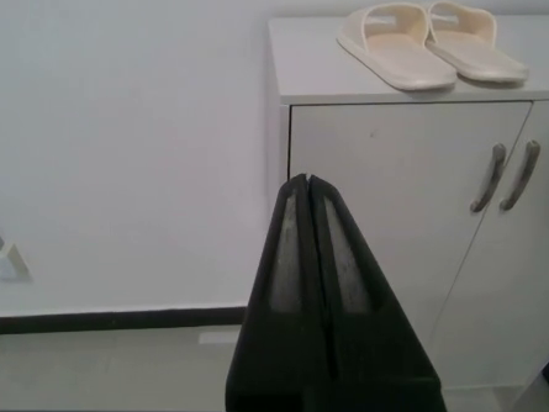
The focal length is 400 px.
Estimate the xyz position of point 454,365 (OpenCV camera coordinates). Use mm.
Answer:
(347, 309, 762)

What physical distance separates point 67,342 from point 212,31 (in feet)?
2.70

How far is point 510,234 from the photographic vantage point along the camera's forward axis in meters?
0.53

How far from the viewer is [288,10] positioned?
1.966 feet

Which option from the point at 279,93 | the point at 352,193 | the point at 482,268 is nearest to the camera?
the point at 279,93

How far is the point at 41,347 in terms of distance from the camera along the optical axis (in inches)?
37.82

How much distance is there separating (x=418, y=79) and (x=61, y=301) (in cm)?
92.1

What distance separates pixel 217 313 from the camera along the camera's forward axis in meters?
1.00

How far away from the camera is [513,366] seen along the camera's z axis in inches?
30.81

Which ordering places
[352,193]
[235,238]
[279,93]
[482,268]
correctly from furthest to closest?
[235,238], [482,268], [352,193], [279,93]

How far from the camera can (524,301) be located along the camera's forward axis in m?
0.63

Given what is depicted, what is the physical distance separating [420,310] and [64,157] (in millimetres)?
660

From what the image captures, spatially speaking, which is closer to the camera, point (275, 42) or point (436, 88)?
point (436, 88)

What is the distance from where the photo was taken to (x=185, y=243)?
0.86 m

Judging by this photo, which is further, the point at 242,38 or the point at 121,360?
the point at 121,360

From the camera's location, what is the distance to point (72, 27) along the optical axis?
0.58 m

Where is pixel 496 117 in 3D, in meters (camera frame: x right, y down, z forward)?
(0.234, -0.093, 0.418)

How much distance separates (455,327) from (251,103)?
514 mm

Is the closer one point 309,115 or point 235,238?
point 309,115

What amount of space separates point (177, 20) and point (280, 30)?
0.16 meters

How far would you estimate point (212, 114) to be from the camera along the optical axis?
68.3cm

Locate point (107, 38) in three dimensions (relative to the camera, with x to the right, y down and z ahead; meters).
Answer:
(-0.253, -0.252, 0.593)

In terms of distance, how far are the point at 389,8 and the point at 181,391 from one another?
0.88 meters
